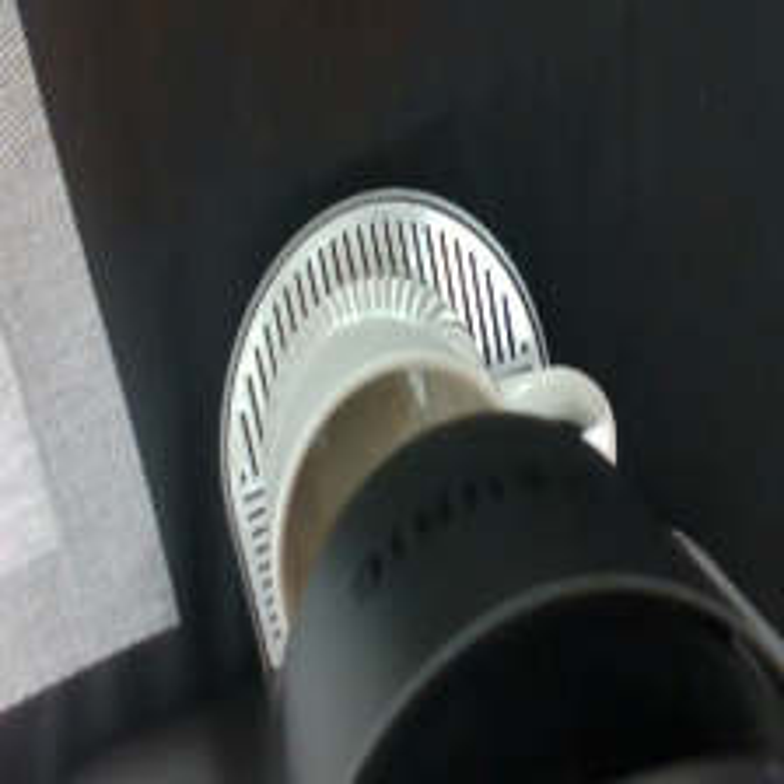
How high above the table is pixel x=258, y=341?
about 0.9 in

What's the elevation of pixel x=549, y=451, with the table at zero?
about 8.6 in

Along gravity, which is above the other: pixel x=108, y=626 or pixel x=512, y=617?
pixel x=512, y=617

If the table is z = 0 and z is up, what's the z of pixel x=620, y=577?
about 9.9 in

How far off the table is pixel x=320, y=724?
about 9.4 in

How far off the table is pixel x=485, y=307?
about 0.9 in

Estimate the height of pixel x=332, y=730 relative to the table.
about 9.6 in

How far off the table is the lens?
about 15.2 in

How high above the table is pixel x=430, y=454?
about 8.2 in

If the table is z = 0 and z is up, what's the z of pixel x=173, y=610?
about 0.0 in

